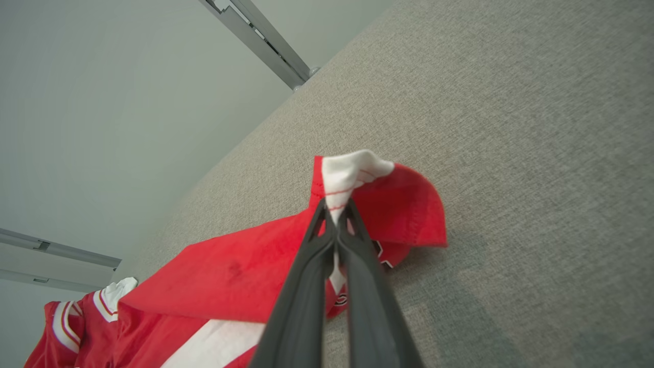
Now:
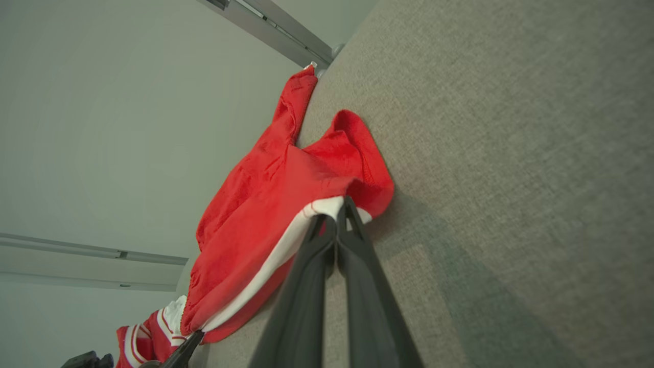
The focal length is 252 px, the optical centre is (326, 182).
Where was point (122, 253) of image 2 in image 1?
[43, 244]
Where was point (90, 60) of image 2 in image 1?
[71, 26]
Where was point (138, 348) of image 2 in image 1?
[69, 324]
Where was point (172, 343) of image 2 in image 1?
[110, 320]
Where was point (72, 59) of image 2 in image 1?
[52, 21]
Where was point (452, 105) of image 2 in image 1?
[408, 94]
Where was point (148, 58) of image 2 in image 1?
[133, 37]
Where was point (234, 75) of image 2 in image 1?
[214, 72]
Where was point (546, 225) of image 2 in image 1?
[460, 155]
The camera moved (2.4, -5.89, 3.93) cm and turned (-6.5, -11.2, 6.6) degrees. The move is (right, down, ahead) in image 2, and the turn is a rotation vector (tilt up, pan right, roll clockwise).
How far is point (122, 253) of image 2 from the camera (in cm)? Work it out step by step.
Match in image 1: (43, 244)
Lens distortion: too large to triangulate
Depth by eye ≈ 82.2 cm
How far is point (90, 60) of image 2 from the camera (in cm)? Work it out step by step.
Match in image 1: (71, 26)
Lens distortion: too large to triangulate
Depth by eye ≈ 43.1 cm
